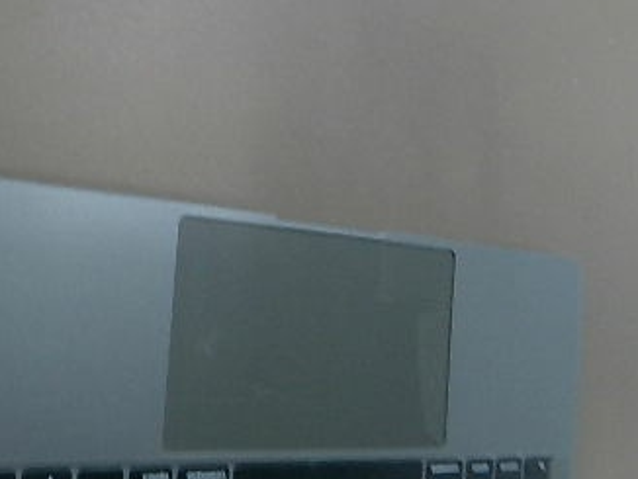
Operator: please estimate depth for point (406, 268)
Measure in centimetres. Round it.
Robot: The camera is 39 cm from point (406, 268).
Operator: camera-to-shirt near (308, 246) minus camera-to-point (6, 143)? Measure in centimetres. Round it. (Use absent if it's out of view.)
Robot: absent
Operator: trackpad visible? Reply YES or NO.
Robot: YES
Operator: If I'm looking through this camera, how far away is point (269, 75)? Measure in centimetres. Round it.
Robot: 36 cm or so.
